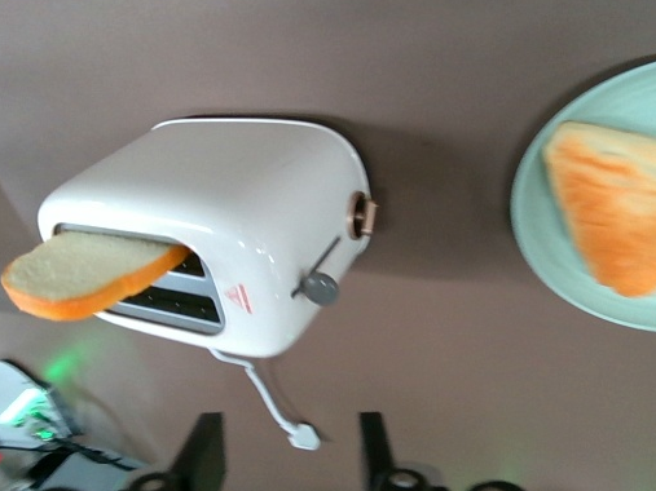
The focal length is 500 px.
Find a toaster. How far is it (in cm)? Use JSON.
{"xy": [256, 213], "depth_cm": 31.1}
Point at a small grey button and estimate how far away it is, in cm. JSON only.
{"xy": [320, 286], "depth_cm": 32.1}
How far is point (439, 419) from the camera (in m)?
0.557
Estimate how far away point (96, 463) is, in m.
1.079
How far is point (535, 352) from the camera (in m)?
0.451
